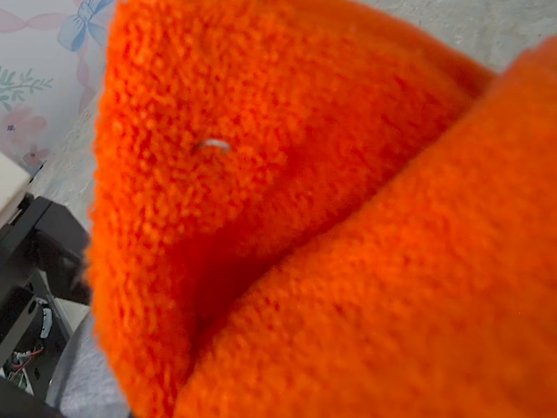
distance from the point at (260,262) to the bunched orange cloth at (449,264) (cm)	3
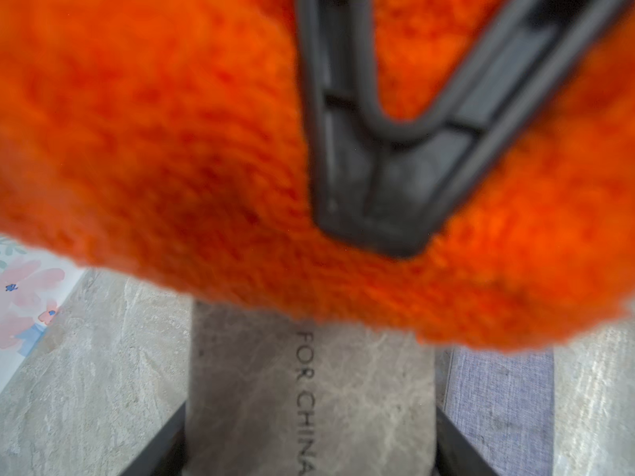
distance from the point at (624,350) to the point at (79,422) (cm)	56
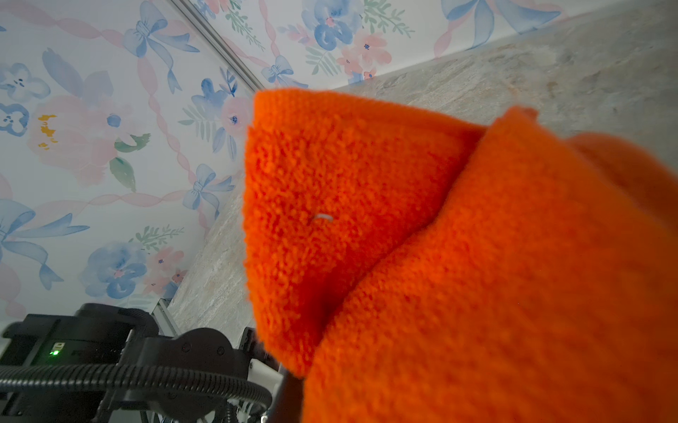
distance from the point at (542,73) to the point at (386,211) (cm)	47
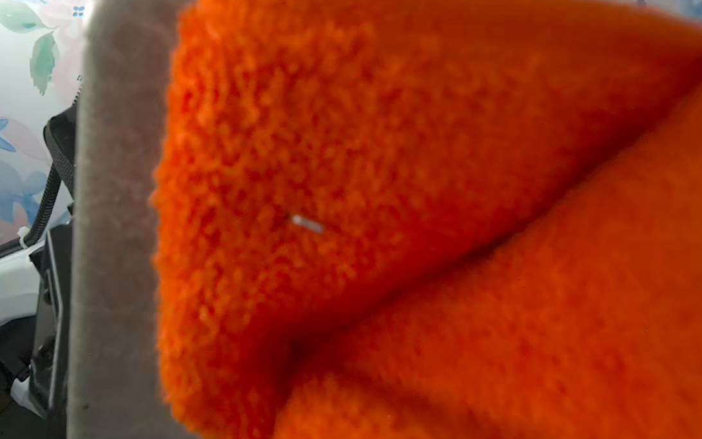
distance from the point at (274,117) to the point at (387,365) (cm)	3
